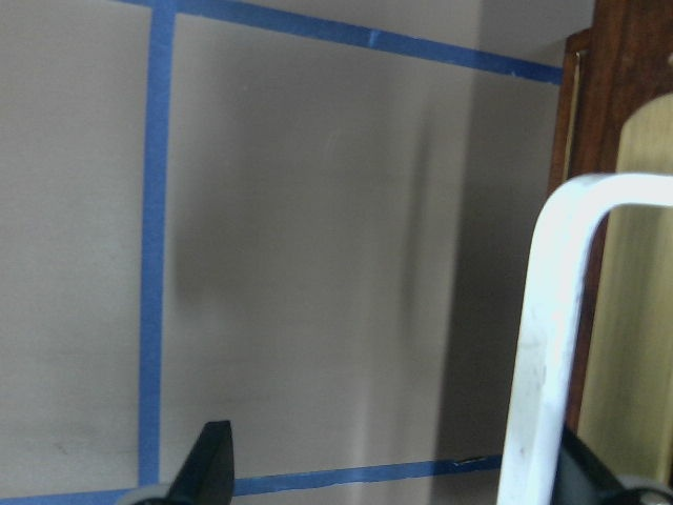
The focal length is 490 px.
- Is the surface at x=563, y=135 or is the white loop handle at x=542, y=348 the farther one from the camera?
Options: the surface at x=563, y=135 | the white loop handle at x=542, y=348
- the surface at x=563, y=135
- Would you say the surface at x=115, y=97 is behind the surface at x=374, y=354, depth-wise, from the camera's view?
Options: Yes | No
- No
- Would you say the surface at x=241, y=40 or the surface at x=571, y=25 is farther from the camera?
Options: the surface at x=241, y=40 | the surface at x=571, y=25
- the surface at x=571, y=25
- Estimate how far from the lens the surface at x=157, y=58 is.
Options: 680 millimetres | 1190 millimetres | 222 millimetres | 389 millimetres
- 222 millimetres
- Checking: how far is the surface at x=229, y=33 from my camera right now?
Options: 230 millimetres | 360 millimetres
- 230 millimetres
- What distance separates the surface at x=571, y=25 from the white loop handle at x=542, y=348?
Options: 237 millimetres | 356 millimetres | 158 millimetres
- 237 millimetres
